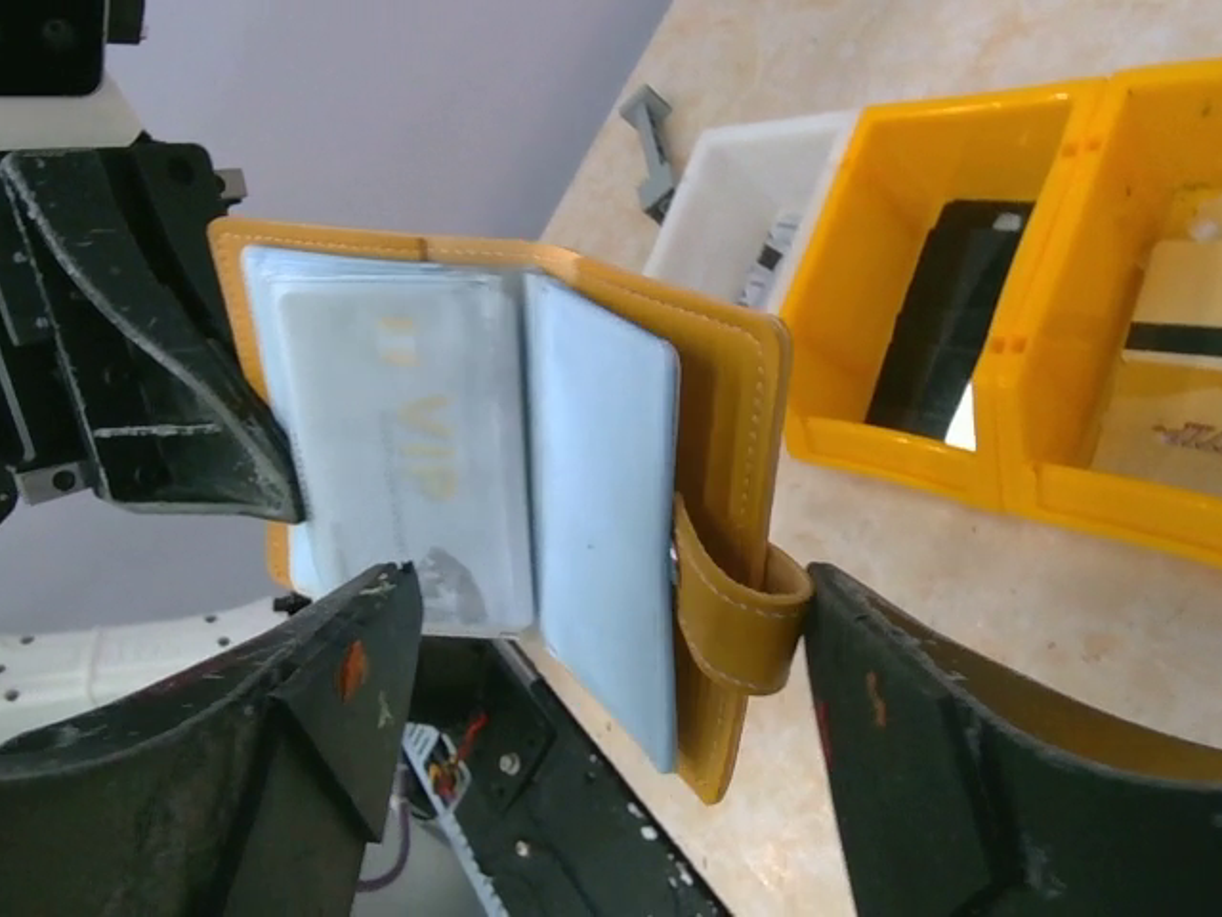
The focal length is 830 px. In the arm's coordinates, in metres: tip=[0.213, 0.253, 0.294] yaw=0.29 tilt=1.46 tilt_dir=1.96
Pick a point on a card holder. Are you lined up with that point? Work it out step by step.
Card holder: at (741, 583)
Where the gripper would land, going straight down: (643, 594)
Offset right in the picture ≈ 0.021 m
Offset up in the picture ≈ -0.003 m
Picture right, in the arm's axes = (cos(yaw), sin(yaw)) = (cos(0.29), sin(0.29)) = (0.958, 0.286)
Picture up, in the arm's axes = (-sin(yaw), cos(yaw)) = (-0.286, 0.958)
Move = offset right · picture right + offset up · picture up = 0.021 · (0.958, 0.286) + (-0.003) · (-0.286, 0.958) = (0.021, 0.003) m
Goal = tip + move = (0.213, 0.253) + (0.021, 0.003) = (0.234, 0.256) m
Distance to move = √(0.021² + 0.003²) = 0.021 m
Lined up (within 0.02 m)? 0.021 ≥ 0.02, so no
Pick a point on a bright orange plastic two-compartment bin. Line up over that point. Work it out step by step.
Bright orange plastic two-compartment bin: at (978, 148)
Where the gripper would land, going straight down: (643, 594)
Offset right in the picture ≈ 0.048 m
Offset up in the picture ≈ 0.281 m
Picture right, in the arm's axes = (cos(yaw), sin(yaw)) = (cos(0.29), sin(0.29)) = (0.958, 0.286)
Picture up, in the arm's axes = (-sin(yaw), cos(yaw)) = (-0.286, 0.958)
Move = offset right · picture right + offset up · picture up = 0.048 · (0.958, 0.286) + 0.281 · (-0.286, 0.958) = (-0.034, 0.283) m
Goal = tip + move = (0.213, 0.253) + (-0.034, 0.283) = (0.179, 0.536) m
Distance to move = √((-0.034)² + 0.283²) = 0.285 m
Already lined up (within 0.02 m)? 0.285 ≥ 0.02, so no
